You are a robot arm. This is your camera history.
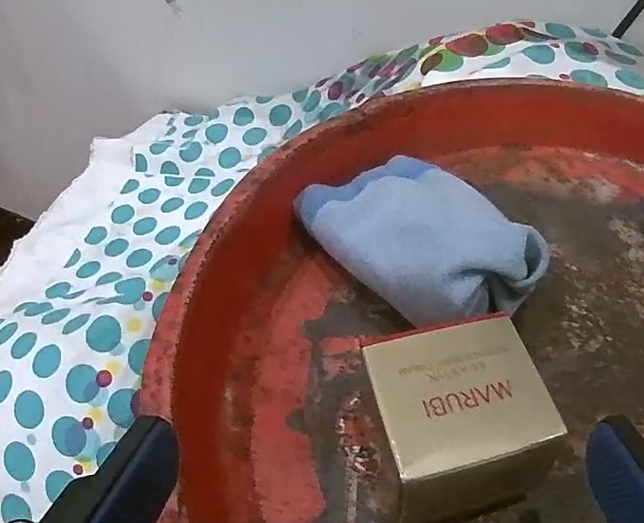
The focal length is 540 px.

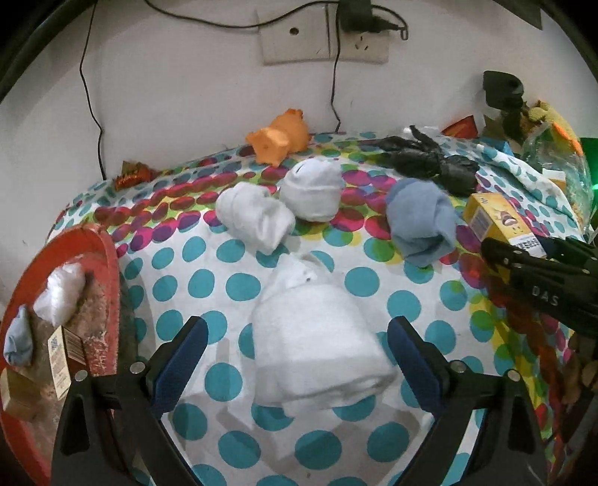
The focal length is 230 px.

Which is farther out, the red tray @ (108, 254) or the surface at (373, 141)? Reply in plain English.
My answer is the surface at (373, 141).
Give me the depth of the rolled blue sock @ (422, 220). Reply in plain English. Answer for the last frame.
Around 134 millimetres.
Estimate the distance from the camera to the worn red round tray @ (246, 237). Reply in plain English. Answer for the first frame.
Roughly 202 millimetres from the viewpoint.
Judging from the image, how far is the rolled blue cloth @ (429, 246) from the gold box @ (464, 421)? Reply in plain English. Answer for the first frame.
Looks like 66 millimetres.
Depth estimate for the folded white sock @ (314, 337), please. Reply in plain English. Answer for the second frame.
Roughly 85 millimetres from the viewpoint.
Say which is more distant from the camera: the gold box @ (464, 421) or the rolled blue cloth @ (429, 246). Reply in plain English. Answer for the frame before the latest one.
The farther one is the rolled blue cloth.
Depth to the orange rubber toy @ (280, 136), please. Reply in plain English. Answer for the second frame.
Roughly 221 millimetres.
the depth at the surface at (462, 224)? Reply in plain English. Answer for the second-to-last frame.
The surface at (462, 224) sits about 174 millimetres away.
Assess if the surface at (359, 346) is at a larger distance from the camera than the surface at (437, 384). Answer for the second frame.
yes
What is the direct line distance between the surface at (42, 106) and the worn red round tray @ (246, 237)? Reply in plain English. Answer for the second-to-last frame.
Close to 754 millimetres.
